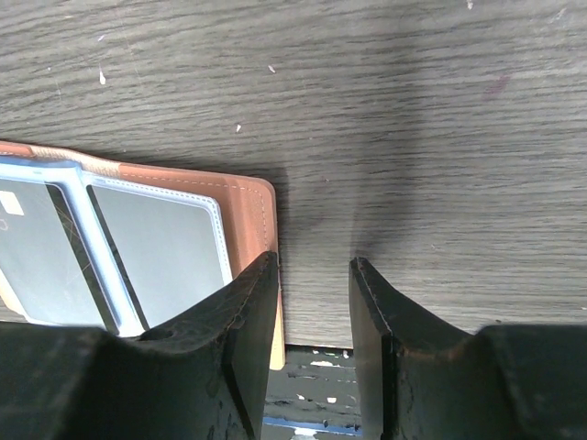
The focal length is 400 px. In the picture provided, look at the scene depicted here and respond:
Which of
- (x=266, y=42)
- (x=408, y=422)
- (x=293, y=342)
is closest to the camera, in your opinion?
(x=408, y=422)

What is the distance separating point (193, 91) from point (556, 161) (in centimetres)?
11.4

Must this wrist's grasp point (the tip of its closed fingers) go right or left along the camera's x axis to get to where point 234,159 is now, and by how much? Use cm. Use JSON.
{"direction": "left", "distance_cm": 2.8}

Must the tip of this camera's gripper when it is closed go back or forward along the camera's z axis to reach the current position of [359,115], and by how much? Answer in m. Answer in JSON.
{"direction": "back", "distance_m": 0.029}

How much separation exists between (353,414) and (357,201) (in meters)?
0.130

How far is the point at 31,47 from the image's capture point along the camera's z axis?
5.50 inches

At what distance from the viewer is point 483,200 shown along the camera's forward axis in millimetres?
123

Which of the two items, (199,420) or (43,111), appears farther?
(43,111)

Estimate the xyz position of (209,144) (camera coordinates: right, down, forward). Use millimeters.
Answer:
(-29, -26, 141)

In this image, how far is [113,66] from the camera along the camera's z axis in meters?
0.135

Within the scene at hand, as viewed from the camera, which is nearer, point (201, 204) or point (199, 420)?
point (199, 420)

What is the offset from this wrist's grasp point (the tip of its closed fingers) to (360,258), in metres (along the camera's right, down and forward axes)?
(0.017, -0.004, -0.010)

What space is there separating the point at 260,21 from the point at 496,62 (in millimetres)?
66

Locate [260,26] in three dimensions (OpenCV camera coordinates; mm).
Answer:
(-9, -56, 114)

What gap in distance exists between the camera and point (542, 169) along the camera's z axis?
11.3 cm

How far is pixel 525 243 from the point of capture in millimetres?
127

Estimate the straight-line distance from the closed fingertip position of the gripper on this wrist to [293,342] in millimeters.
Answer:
56

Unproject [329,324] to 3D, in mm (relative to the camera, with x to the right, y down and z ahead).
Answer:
(16, 46, 174)

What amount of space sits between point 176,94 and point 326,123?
0.051 m

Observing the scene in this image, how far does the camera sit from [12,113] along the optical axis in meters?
0.158

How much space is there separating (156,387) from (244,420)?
4.4 cm

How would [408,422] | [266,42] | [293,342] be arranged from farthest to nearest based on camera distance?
1. [293,342]
2. [266,42]
3. [408,422]

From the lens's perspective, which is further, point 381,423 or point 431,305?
point 431,305

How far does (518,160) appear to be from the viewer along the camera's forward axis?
0.113 metres

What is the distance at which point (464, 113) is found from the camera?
111 millimetres

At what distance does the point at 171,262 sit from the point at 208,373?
0.373ft

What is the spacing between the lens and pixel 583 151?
107 mm
